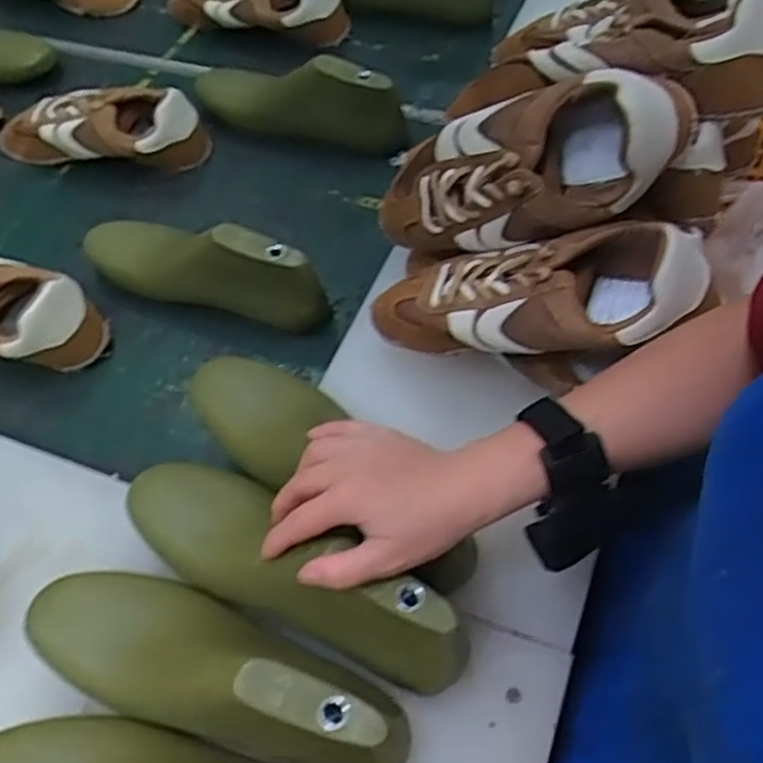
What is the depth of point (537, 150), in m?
0.513
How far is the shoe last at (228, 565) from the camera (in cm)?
48.3
